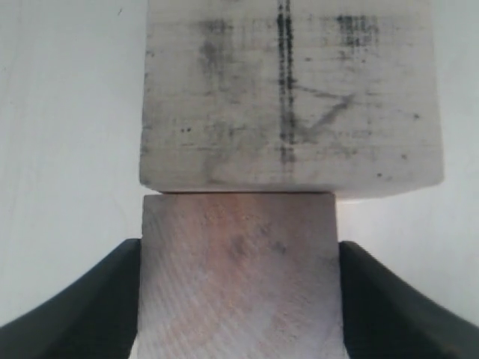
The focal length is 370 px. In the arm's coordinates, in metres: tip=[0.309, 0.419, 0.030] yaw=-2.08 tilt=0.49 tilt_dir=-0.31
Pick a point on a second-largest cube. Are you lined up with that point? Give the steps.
Second-largest cube: pixel (239, 277)
Going straight down, the gripper lands at: (246, 247)
Gap right in the picture ≈ 0.002 m
Gap up in the picture ≈ 0.000 m
Picture right, in the arm's axes = (cos(yaw), sin(yaw)) = (cos(-2.08), sin(-2.08)) = (-0.487, -0.873)
Picture up, in the arm's axes = (-sin(yaw), cos(yaw)) = (0.873, -0.487)
Move = gap right * picture right + gap up * picture up = 0.002 * (-0.487, -0.873) + 0.000 * (0.873, -0.487) = (-0.001, -0.002) m
Target = tip + move = (0.309, 0.419) + (-0.001, -0.002) = (0.308, 0.417) m
Length of the move = sqrt((-0.001)^2 + (-0.002)^2) = 0.002 m
Lined up (within 0.02 m)? 0.002 < 0.02, so yes
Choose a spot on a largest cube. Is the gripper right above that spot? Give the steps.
Largest cube: pixel (288, 90)
Going straight down, the gripper lands at: (246, 247)
Gap right in the picture ≈ 0.015 m
Gap up in the picture ≈ 0.049 m
Picture right, in the arm's axes = (cos(yaw), sin(yaw)) = (cos(-2.08), sin(-2.08)) = (-0.487, -0.873)
Picture up, in the arm's axes = (-sin(yaw), cos(yaw)) = (0.873, -0.487)
Move = gap right * picture right + gap up * picture up = 0.015 * (-0.487, -0.873) + 0.049 * (0.873, -0.487) = (0.035, -0.037) m
Target = tip + move = (0.309, 0.419) + (0.035, -0.037) = (0.344, 0.382) m
Length of the move = sqrt(0.035^2 + (-0.037)^2) = 0.051 m
Lined up (within 0.02 m)? 0.051 >= 0.02, so no
